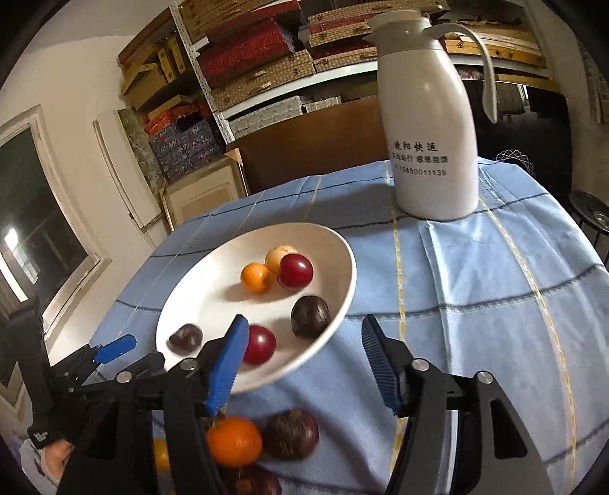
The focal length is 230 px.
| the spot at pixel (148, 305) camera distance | 0.36 m |
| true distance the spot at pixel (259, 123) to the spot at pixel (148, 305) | 1.03 m |
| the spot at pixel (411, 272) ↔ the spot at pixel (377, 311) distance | 0.06 m |
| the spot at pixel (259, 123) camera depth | 1.03 m |
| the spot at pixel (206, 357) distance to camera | 0.08 m |
